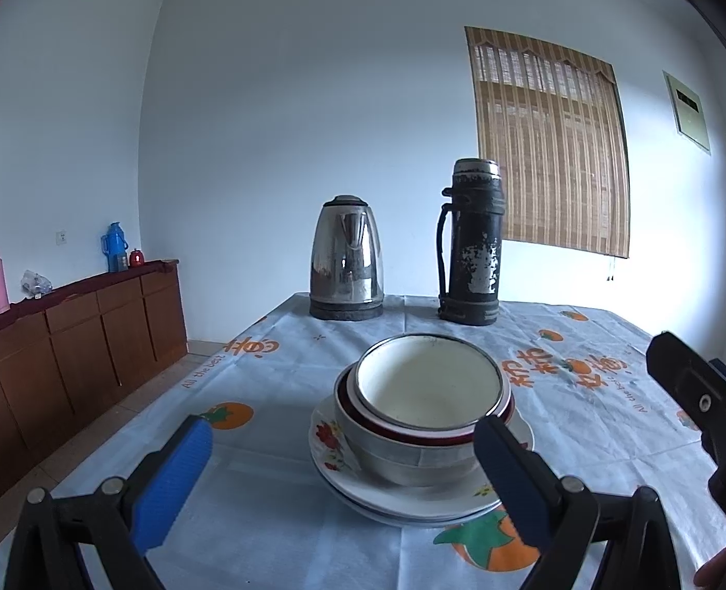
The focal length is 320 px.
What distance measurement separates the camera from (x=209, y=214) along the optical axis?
81.07 inches

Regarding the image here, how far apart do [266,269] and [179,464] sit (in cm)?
211.1

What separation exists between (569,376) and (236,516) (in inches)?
17.93

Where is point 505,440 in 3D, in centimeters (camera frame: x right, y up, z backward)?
(4.6, -4.4, -8.5)

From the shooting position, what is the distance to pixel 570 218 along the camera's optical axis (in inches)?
67.82

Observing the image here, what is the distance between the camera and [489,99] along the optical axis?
1.647 m

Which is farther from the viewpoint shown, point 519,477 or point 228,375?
point 228,375

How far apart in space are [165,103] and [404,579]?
9.864 ft

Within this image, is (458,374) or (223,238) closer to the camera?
(458,374)

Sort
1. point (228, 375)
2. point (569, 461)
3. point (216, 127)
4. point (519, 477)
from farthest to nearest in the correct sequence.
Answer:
point (216, 127) > point (228, 375) > point (569, 461) > point (519, 477)

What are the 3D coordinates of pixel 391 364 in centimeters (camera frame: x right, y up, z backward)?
(2.4, -5.7, -25.4)

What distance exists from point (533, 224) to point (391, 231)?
0.925 m

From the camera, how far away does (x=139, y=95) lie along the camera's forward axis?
1867 millimetres

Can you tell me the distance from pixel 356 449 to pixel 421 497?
2.21 inches

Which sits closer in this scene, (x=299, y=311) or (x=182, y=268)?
(x=299, y=311)

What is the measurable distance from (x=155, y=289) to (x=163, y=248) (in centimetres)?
44.3

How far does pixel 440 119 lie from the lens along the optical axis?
5.579 feet

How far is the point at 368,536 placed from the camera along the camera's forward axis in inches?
6.60

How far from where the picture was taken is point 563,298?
5.965 ft

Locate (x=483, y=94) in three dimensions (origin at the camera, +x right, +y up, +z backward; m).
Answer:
(0.793, 1.309, -1.644)

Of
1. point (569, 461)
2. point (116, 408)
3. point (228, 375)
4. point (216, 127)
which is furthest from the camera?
point (216, 127)

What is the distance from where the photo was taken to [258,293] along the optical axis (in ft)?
7.011

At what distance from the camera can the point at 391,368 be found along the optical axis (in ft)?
0.829
